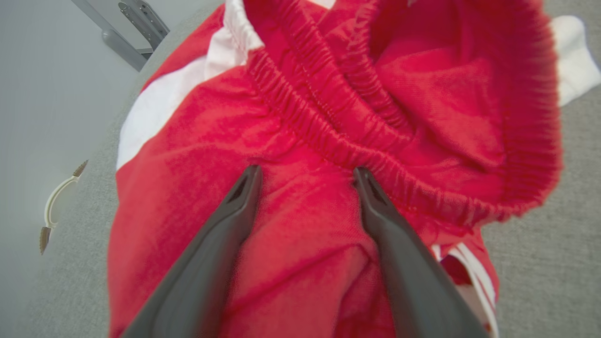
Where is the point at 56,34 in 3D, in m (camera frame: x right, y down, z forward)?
(-0.508, -0.268, 0.446)

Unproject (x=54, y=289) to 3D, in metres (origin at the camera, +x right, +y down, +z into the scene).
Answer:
(-0.176, 0.092, 0.153)

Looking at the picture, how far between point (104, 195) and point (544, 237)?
0.264 meters

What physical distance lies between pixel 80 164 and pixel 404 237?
0.709 m

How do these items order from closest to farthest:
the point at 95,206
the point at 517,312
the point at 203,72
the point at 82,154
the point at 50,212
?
the point at 517,312, the point at 203,72, the point at 95,206, the point at 50,212, the point at 82,154

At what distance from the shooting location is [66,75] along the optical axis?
0.474m

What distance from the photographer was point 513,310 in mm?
83

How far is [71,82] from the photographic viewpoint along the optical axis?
0.485 meters

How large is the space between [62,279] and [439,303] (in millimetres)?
232

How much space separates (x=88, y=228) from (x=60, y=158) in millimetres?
489

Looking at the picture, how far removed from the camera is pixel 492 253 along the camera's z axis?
0.092 meters

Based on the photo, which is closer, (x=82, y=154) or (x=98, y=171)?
(x=98, y=171)

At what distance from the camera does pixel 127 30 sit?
598mm

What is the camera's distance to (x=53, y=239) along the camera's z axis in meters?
0.175

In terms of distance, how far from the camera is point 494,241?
0.093m

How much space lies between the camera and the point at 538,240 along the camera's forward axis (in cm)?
8.9

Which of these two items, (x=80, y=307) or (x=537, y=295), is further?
(x=80, y=307)

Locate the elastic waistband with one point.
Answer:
(324,131)
